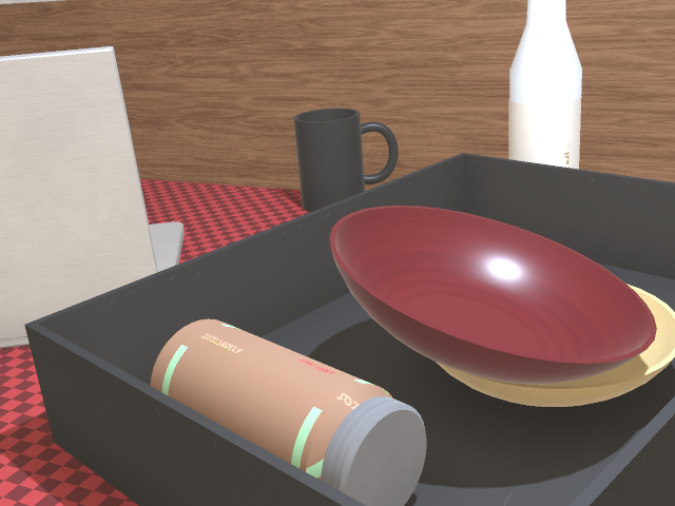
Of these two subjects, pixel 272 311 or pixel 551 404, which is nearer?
pixel 551 404

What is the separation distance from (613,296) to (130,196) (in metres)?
0.312

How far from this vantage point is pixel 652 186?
1.877ft

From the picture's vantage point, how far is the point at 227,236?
758 mm

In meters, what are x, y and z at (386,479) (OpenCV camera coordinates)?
(0.022, 0.100, 0.351)

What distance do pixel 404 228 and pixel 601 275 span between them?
0.407 ft

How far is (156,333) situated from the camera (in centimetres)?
48.4

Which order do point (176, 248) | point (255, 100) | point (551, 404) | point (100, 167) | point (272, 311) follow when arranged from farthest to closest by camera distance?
point (255, 100), point (176, 248), point (272, 311), point (100, 167), point (551, 404)

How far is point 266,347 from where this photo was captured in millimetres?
400

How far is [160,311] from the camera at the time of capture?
483 mm

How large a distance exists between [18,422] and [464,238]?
0.982ft

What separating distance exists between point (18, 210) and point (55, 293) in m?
0.067

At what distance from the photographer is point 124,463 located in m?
0.390

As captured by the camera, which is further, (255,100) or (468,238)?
(255,100)

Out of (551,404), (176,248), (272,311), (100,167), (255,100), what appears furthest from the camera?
(255,100)

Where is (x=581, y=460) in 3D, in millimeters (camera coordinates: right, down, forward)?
(122, 103, 396)

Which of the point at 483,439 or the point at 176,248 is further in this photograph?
the point at 176,248

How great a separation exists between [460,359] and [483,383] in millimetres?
48

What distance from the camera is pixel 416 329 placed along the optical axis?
37.2 centimetres

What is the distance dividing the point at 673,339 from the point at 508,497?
14.2 centimetres

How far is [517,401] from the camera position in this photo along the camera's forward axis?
419mm

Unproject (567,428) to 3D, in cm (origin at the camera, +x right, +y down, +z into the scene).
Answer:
(12.2, 9.3, 42.2)

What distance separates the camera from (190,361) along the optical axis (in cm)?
40.5
